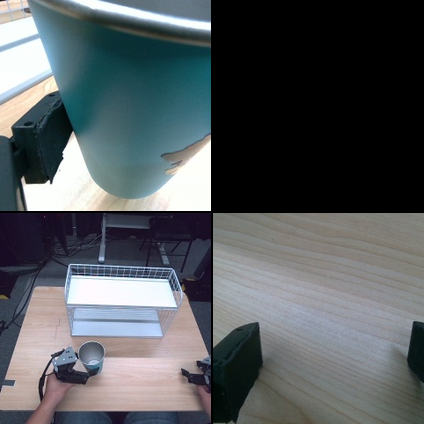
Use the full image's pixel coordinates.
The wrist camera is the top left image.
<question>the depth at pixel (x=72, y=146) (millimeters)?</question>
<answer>about 195 millimeters</answer>
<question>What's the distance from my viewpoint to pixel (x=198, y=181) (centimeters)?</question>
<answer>about 17.2 centimeters</answer>
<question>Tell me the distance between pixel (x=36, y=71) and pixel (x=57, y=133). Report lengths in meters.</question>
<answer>about 0.192 meters</answer>
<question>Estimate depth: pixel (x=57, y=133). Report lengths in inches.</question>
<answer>about 3.4 inches</answer>
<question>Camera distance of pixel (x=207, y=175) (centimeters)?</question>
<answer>about 17.6 centimeters</answer>
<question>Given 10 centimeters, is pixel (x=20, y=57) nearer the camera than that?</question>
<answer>nope</answer>
